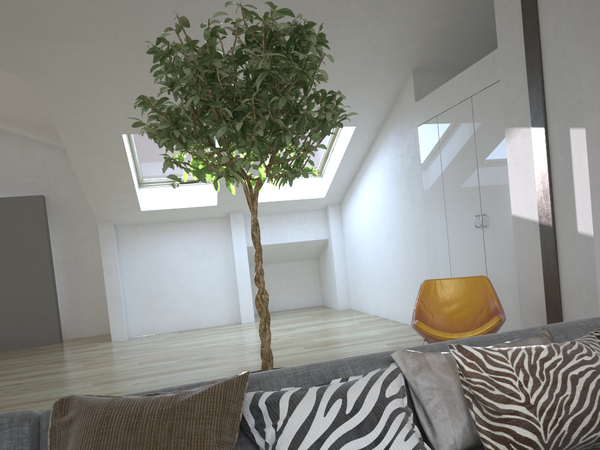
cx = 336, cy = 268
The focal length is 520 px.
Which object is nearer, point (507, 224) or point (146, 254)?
point (507, 224)

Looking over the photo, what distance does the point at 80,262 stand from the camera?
8232mm

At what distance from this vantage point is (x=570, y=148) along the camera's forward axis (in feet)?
10.8

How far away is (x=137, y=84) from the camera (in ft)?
16.3

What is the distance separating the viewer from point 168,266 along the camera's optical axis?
7.81 meters

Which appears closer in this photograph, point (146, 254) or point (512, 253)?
point (512, 253)

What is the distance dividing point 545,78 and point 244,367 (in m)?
3.48

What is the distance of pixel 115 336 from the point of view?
24.5 feet

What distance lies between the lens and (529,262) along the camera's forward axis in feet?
12.5

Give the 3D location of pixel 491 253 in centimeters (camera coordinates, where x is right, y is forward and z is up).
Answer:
(136, 454, 13)

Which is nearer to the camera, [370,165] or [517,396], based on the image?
[517,396]

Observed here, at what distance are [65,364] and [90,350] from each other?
86 cm

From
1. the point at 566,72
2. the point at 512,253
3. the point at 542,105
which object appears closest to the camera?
the point at 566,72

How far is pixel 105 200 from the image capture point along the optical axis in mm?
6864

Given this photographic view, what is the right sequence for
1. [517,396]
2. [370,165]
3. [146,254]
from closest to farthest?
[517,396]
[370,165]
[146,254]

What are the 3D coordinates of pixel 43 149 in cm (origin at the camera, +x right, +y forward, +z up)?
(-454, 806, 184)

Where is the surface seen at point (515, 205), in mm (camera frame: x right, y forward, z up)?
(1349, 3899, 471)

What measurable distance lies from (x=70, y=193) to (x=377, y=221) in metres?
4.91

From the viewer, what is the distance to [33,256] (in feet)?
25.5

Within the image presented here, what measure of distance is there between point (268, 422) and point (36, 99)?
204 inches

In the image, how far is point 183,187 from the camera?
294 inches

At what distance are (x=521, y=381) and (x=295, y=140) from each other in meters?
1.25

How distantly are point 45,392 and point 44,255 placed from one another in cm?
382
